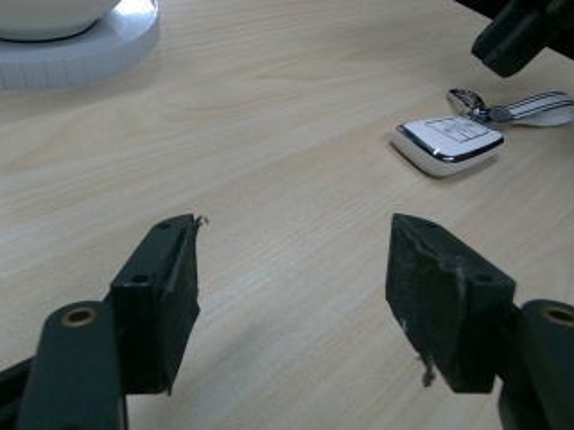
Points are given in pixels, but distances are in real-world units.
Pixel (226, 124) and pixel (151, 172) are 2 inches apart.
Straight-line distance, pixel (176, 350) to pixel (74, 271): 3 inches.
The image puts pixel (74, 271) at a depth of 5 inches.
